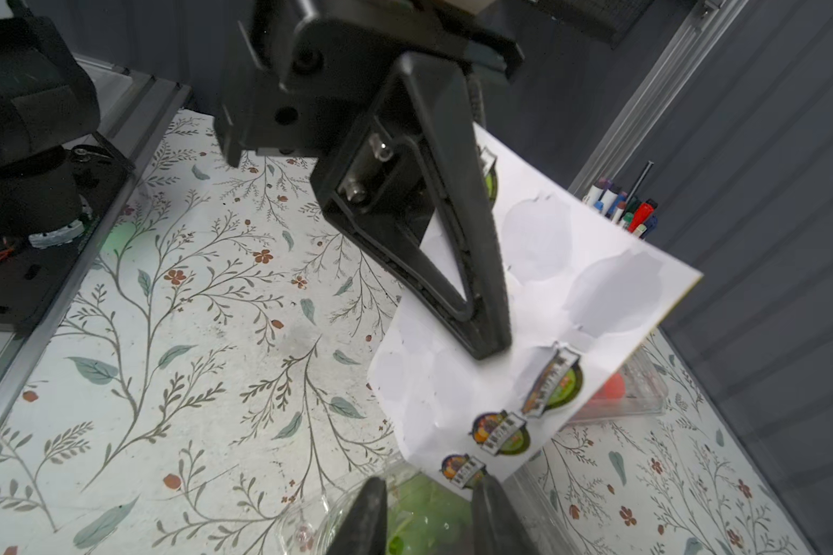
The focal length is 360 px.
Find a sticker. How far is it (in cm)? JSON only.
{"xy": [500, 434], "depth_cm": 10.8}
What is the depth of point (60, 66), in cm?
23.9
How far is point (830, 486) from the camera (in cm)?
42.0
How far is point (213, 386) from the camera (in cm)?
27.4
